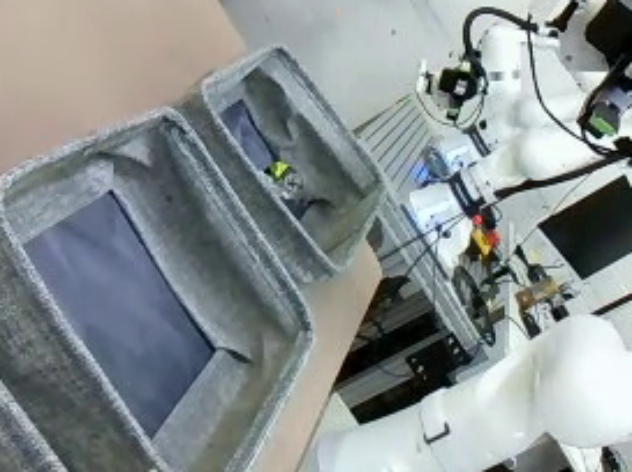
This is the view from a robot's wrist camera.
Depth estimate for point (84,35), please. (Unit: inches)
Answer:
29.3
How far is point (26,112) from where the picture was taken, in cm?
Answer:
61.3
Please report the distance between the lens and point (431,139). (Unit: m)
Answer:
2.724
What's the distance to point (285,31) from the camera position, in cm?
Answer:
369.5
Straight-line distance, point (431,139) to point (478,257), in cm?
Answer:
53.6
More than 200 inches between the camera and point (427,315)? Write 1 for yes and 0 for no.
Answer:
0
